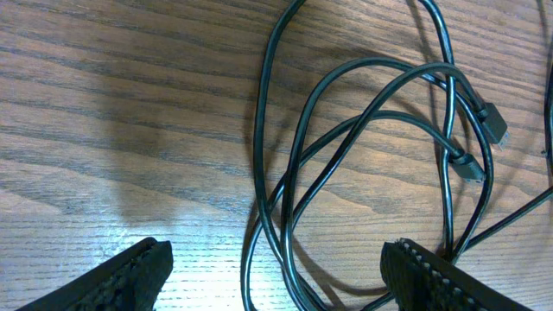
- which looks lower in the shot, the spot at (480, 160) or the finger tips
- In the shot, the finger tips appear lower than the spot at (480, 160).
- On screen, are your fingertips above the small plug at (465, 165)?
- No.
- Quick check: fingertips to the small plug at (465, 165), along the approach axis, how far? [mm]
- About 84 mm.
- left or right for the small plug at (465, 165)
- The answer is right.
